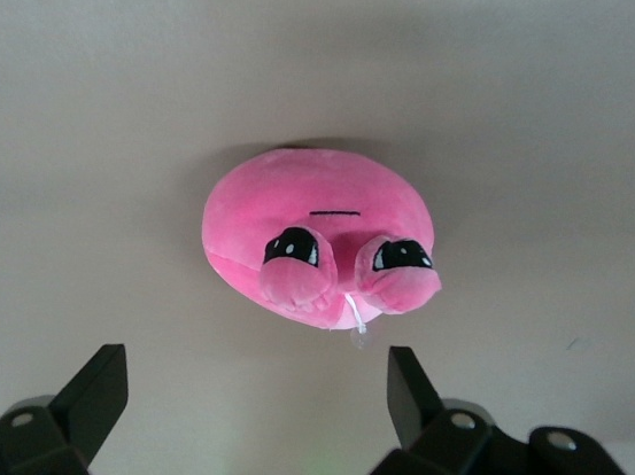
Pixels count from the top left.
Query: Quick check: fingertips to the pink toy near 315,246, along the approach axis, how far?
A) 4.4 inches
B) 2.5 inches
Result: A) 4.4 inches
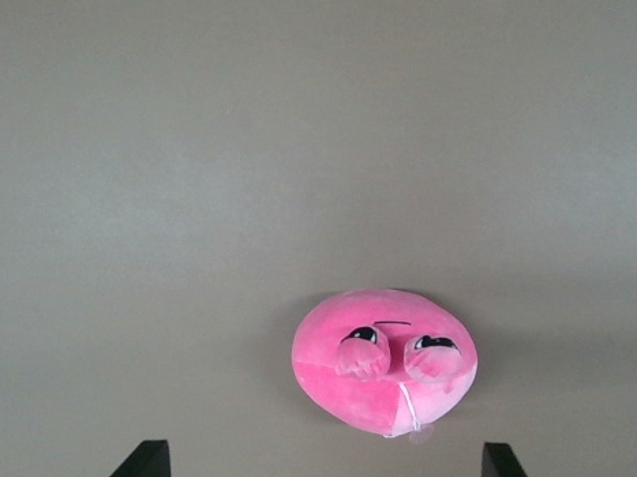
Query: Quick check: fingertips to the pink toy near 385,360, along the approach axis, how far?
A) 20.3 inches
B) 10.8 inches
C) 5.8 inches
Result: B) 10.8 inches
